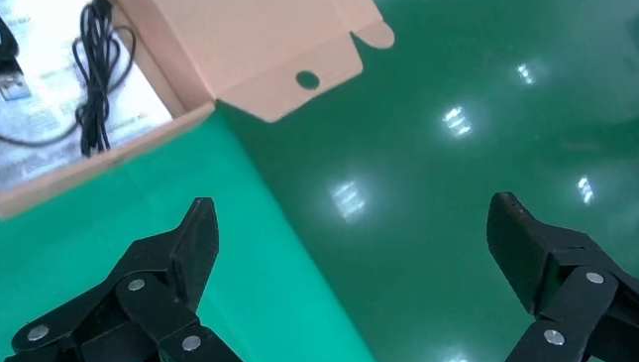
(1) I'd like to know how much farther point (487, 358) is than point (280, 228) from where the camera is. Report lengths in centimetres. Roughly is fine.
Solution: 11 centimetres
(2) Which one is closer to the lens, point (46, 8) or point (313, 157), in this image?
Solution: Point (46, 8)
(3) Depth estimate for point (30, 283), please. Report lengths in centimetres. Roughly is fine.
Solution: 32 centimetres
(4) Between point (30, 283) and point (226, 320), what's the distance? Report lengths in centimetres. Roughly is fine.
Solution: 15 centimetres
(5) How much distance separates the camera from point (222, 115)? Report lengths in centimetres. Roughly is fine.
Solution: 43 centimetres
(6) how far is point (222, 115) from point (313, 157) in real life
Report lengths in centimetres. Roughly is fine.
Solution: 11 centimetres
